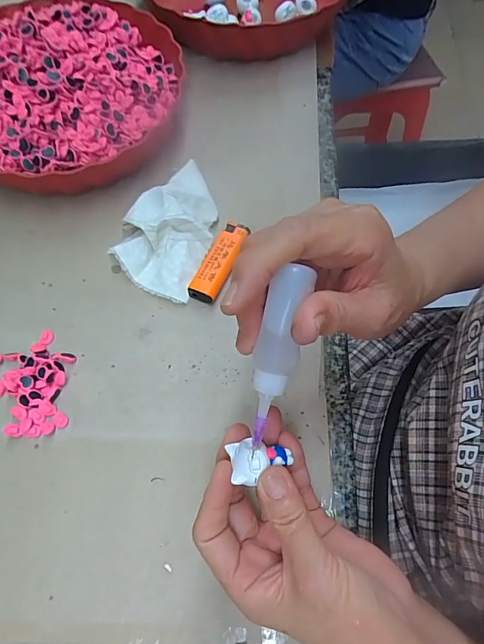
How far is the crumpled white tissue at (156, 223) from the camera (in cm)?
35.4
